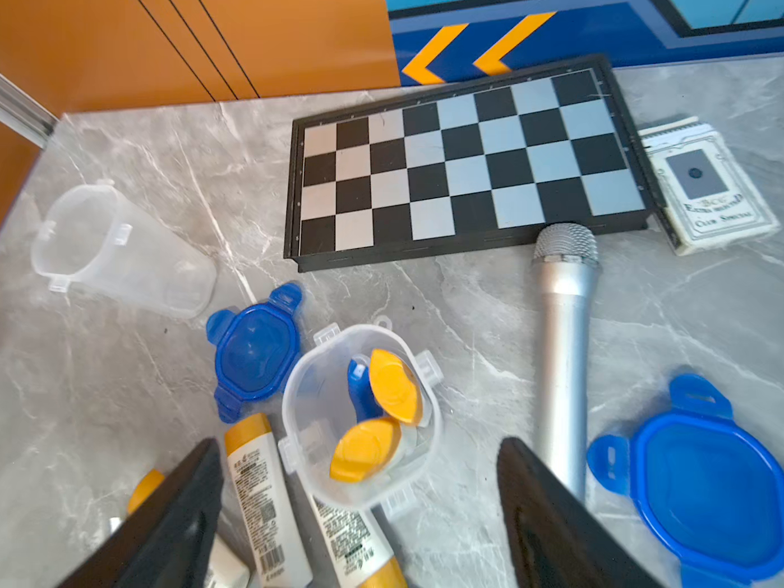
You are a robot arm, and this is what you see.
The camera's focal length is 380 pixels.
Question: How distant is the blue toothbrush at (360, 389) from the gripper fingertips?
(A) 13 centimeters
(B) 8 centimeters
Answer: A

